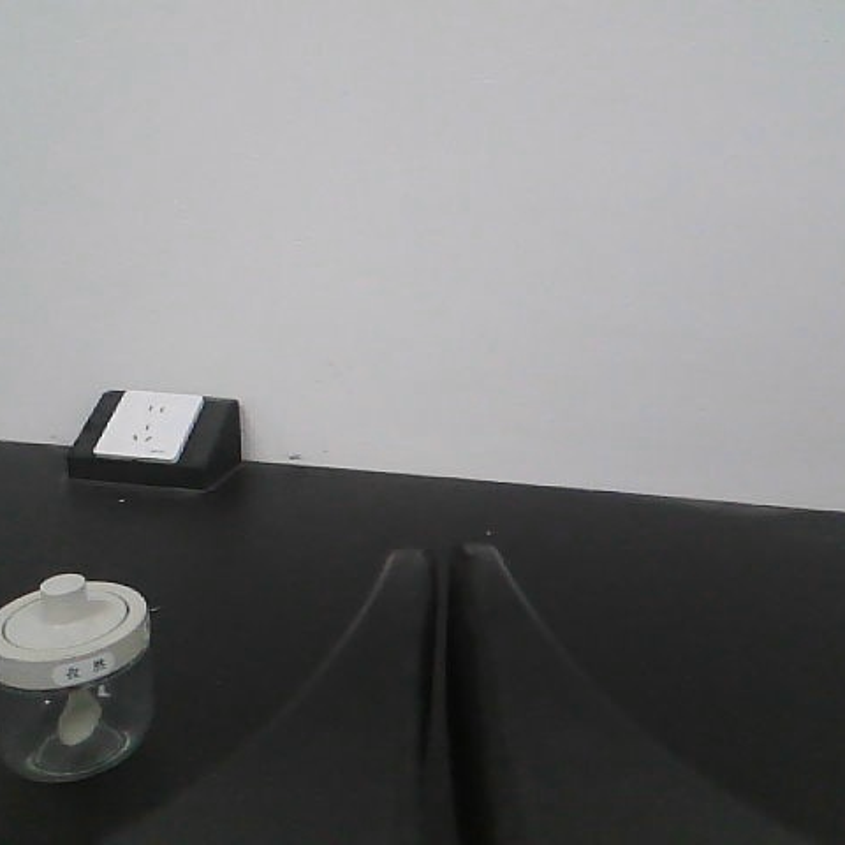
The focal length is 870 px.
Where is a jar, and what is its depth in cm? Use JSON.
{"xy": [67, 669], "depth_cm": 43.2}
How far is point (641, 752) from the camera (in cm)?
7.4
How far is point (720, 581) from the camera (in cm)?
70.2
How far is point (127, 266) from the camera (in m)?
0.897
